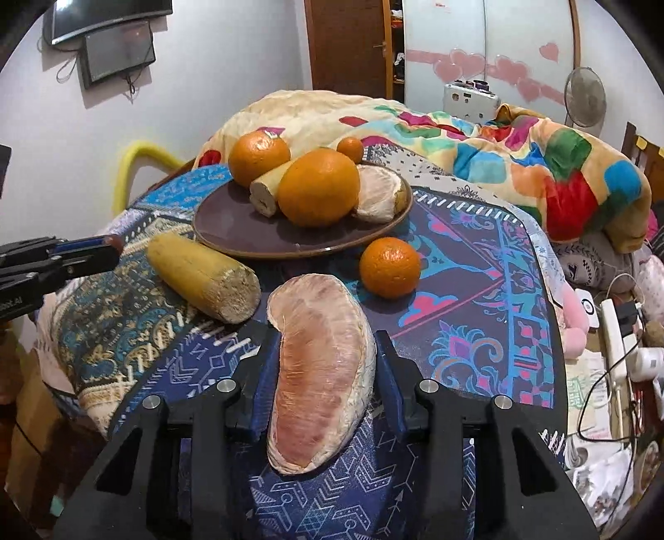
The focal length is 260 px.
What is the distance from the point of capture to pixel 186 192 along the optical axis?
1.008 feet

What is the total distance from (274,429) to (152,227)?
0.270m

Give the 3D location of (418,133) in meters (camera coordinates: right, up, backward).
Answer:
(0.236, 0.358, -0.544)

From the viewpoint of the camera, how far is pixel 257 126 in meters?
0.604

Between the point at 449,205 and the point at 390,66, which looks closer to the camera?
the point at 449,205

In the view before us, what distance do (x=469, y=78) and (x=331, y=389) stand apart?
2.114 m

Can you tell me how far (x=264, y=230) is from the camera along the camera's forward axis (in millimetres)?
201

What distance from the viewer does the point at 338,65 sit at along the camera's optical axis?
1.933 m

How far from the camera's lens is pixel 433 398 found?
0.224 feet

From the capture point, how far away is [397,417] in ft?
0.224

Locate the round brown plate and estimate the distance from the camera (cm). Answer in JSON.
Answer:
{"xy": [249, 237], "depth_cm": 19.4}

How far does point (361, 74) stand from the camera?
1.931 m

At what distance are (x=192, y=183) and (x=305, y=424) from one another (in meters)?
0.363

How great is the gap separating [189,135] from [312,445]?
165.7cm

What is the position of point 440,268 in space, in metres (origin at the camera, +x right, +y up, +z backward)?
(0.080, 0.005, -0.165)

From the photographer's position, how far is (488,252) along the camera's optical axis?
0.561ft

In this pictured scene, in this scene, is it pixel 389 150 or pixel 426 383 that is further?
pixel 389 150

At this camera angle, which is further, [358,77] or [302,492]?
[358,77]

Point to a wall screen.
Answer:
[118,52]
